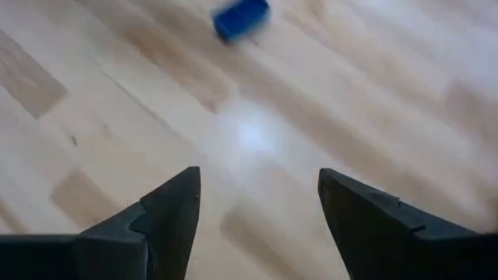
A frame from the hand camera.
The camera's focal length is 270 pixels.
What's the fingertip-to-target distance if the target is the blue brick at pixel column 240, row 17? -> 254 millimetres away.
